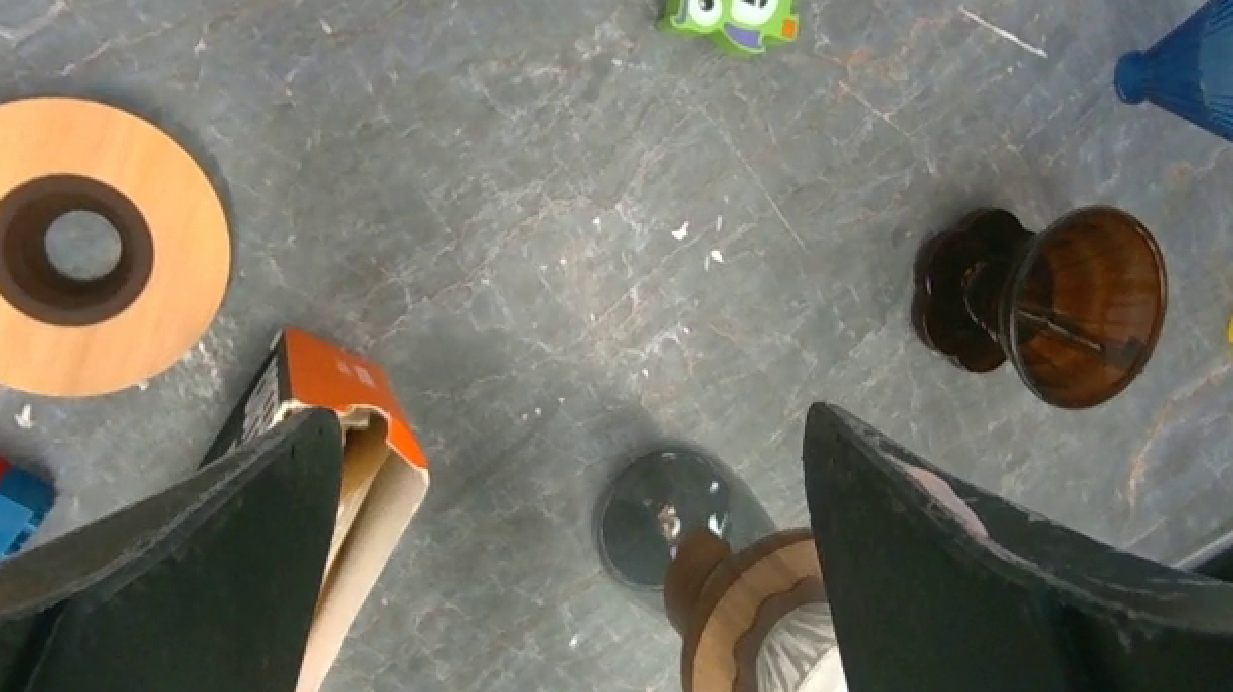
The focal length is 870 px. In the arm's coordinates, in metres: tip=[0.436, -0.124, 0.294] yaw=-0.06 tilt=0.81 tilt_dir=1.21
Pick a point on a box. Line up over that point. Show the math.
Box: pixel (306, 385)
Where the gripper would land: (398, 288)
Offset right in the image ≈ -0.043 m
Offset up in the image ≈ -0.023 m
Image right, in the arm's axes = (cos(yaw), sin(yaw)) = (cos(-0.06), sin(-0.06)) = (0.998, -0.060)
Image up, in the arm's axes = (-sin(yaw), cos(yaw)) = (0.060, 0.998)
Move = offset right * image right + offset up * image up = -0.043 * (0.998, -0.060) + (-0.023) * (0.060, 0.998) = (-0.044, -0.020) m
Target = tip + move = (0.436, -0.124) + (-0.044, -0.020) = (0.392, -0.144) m
Length of the move = sqrt((-0.044)^2 + (-0.020)^2) = 0.048 m
Lined up before the move (within 0.02 m)? 0.048 >= 0.02, so no
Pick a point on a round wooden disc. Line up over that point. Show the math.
Round wooden disc: pixel (59, 334)
Where the gripper would land: (398, 288)
Offset right in the image ≈ -0.138 m
Offset up in the image ≈ -0.011 m
Image right, in the arm's axes = (cos(yaw), sin(yaw)) = (cos(-0.06), sin(-0.06)) = (0.998, -0.060)
Image up, in the arm's axes = (-sin(yaw), cos(yaw)) = (0.060, 0.998)
Move = offset right * image right + offset up * image up = -0.138 * (0.998, -0.060) + (-0.011) * (0.060, 0.998) = (-0.138, -0.003) m
Target = tip + move = (0.436, -0.124) + (-0.138, -0.003) = (0.298, -0.127) m
Length of the move = sqrt((-0.138)^2 + (-0.003)^2) = 0.138 m
Lined up before the move (within 0.02 m)? 0.138 >= 0.02, so no
